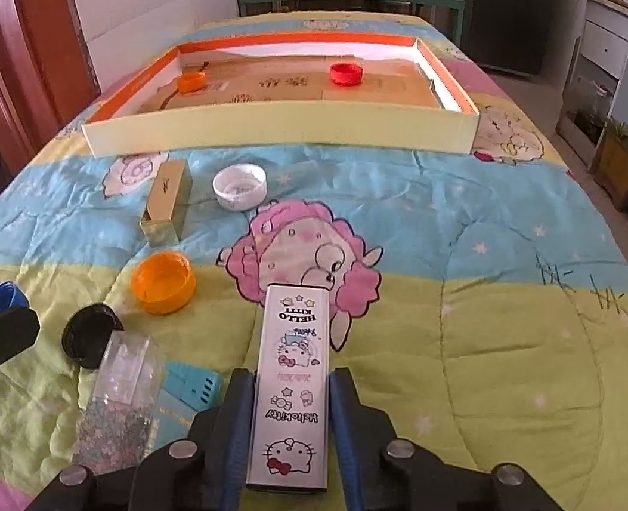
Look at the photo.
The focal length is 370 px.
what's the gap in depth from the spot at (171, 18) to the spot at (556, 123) 82.5 centimeters.
